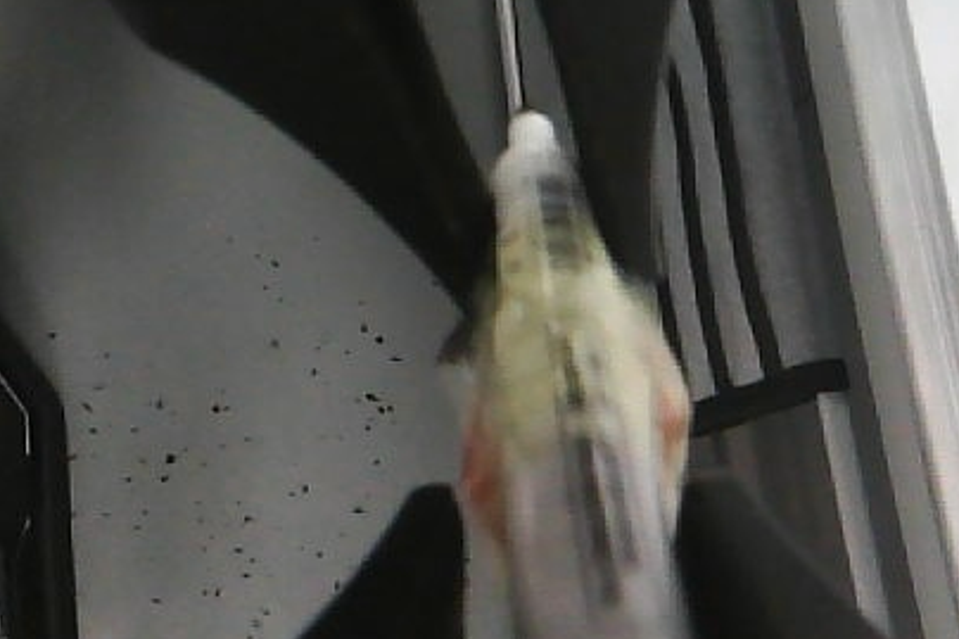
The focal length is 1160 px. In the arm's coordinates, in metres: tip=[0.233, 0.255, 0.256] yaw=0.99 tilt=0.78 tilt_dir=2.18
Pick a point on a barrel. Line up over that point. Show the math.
Barrel: pixel (568, 393)
Where the gripper would land: (583, 564)
Gap right in the image ≈ -0.005 m
Gap up in the image ≈ 0.015 m
Image right, in the arm's axes = (cos(yaw), sin(yaw)) = (cos(0.99), sin(0.99)) = (0.549, 0.836)
Image up, in the arm's axes = (-sin(yaw), cos(yaw)) = (-0.836, 0.549)
Move = gap right × image right + gap up × image up = -0.005 × (0.549, 0.836) + 0.015 × (-0.836, 0.549) = (-0.015, 0.004) m
New position = tip + move = (0.233, 0.255) + (-0.015, 0.004) = (0.218, 0.259) m
Length of the move = √((-0.015)² + 0.004²) = 0.016 m
Lined up to begin with (within 0.02 m)? 0.016 < 0.02, so yes
